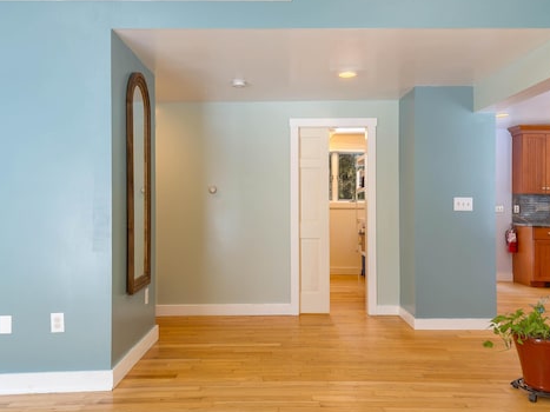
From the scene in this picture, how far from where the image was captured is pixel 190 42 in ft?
10.0

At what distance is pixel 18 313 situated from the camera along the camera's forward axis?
2.83 metres

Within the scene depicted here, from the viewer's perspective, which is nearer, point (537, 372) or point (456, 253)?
point (537, 372)

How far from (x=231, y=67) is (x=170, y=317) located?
2.56 meters

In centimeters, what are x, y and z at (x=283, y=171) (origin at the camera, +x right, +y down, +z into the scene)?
(9, -35, 480)

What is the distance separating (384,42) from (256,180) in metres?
2.11

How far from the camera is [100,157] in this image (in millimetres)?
2861

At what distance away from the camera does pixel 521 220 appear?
6619 mm

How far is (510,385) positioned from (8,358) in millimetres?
3080

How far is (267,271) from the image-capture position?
15.7ft

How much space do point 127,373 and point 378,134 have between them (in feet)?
10.5

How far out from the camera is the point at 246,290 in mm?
4785

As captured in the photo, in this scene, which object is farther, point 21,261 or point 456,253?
point 456,253

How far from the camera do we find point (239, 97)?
178 inches

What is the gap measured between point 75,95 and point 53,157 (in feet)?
1.29

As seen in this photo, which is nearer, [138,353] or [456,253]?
[138,353]

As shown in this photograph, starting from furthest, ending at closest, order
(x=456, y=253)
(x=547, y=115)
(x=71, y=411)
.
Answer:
(x=547, y=115), (x=456, y=253), (x=71, y=411)

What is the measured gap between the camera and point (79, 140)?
113 inches

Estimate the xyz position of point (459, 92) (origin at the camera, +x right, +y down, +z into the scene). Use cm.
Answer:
(167, -102, 421)

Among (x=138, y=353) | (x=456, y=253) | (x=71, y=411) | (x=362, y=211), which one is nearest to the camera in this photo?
(x=71, y=411)

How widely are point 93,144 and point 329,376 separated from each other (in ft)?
6.88

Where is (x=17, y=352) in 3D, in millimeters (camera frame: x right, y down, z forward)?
(-1554, 885, 2828)

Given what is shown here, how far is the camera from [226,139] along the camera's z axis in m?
4.80
